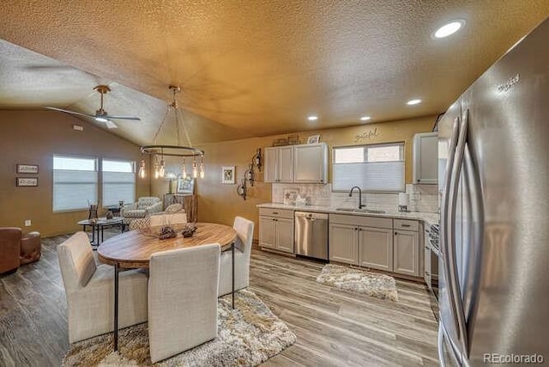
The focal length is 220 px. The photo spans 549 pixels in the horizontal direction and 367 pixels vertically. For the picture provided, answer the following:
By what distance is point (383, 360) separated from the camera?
1.80 m

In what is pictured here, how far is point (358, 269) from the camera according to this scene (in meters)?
3.51

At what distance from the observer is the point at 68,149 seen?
5855mm

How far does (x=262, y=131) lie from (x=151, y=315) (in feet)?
12.6

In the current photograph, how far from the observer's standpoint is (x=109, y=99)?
4.86 meters

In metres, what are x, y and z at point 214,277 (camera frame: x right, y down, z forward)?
(-0.50, 0.77, 1.84)

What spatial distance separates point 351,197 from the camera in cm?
416

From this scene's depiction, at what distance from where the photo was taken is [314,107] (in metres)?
3.24

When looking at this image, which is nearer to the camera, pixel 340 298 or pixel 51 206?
pixel 340 298

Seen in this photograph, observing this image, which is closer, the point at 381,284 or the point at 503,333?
the point at 503,333

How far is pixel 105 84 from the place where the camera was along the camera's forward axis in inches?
161

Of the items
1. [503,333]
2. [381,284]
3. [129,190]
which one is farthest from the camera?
[129,190]

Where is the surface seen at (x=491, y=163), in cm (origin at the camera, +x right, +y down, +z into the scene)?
(72, -7, 74)

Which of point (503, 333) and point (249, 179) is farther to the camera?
point (249, 179)

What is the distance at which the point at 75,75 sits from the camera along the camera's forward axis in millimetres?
3654

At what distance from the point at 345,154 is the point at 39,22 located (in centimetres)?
408

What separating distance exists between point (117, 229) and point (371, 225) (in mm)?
6622

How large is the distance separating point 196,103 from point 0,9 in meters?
1.87

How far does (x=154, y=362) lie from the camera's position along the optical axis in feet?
5.62

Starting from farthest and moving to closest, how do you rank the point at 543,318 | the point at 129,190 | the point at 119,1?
the point at 129,190
the point at 119,1
the point at 543,318

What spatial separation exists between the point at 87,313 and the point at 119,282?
0.33 meters

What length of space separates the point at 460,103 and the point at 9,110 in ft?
25.8

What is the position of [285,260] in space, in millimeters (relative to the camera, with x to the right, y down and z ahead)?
(194, 1398, 4031)
